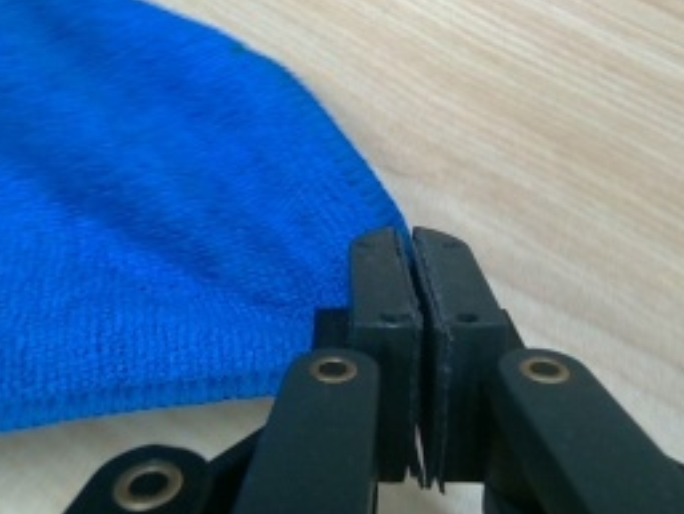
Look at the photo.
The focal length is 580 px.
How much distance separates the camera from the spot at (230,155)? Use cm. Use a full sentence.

In this image, the depth of the spot at (230,155) is roughly 13.8 centimeters.

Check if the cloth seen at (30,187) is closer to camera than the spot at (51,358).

nope

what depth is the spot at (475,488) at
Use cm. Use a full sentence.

The camera sees the spot at (475,488) at a depth of 11.4 centimeters.

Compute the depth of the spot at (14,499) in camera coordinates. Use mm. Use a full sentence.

The z-distance from the camera to the spot at (14,499) is 119 millimeters.

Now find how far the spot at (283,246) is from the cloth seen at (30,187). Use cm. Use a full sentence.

The distance of the cloth seen at (30,187) from the spot at (283,246) is about 6.3 centimeters.

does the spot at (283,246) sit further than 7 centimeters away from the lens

yep

